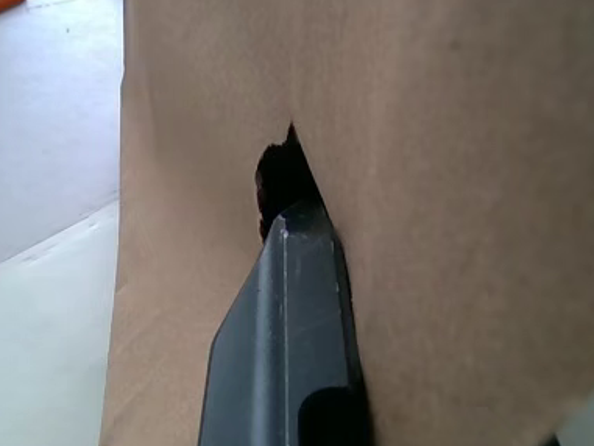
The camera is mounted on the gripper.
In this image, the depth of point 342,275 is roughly 2.8 inches.
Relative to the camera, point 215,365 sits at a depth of 2.7 inches.
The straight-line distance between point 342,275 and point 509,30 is 1.3 inches.
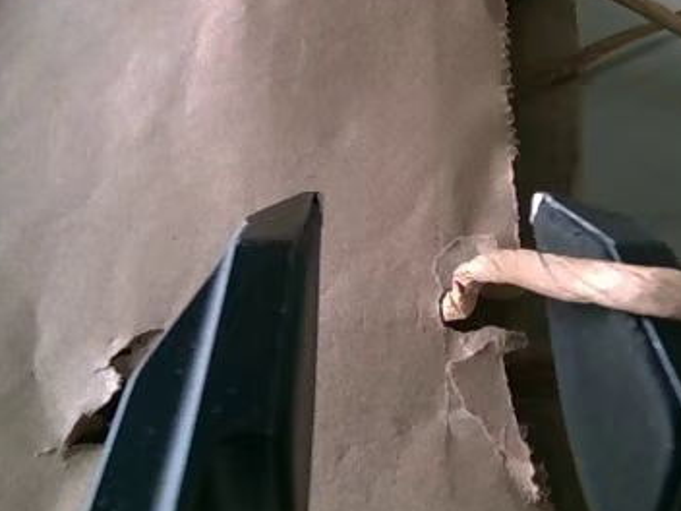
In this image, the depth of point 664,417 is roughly 2.6 inches.
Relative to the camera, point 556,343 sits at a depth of 4.0 inches.
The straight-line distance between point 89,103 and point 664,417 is 5.6 inches.
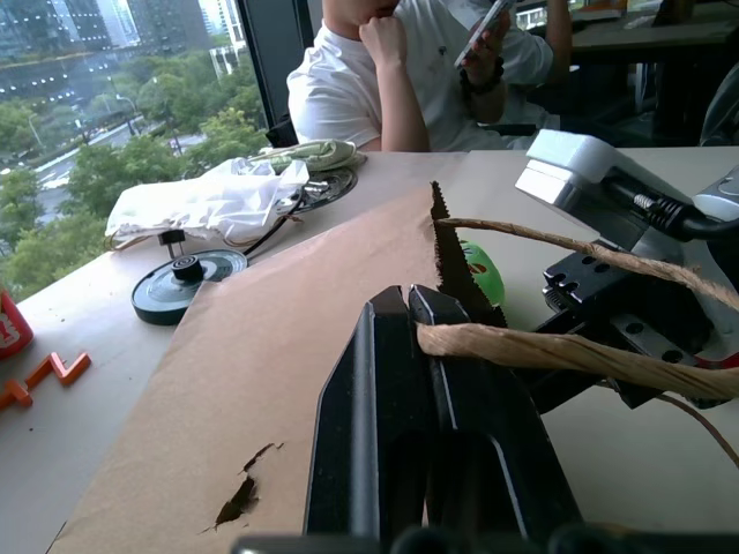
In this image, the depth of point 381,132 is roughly 34.9 inches.
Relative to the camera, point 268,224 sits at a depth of 21.9 inches.
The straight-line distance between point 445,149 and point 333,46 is 11.8 inches.
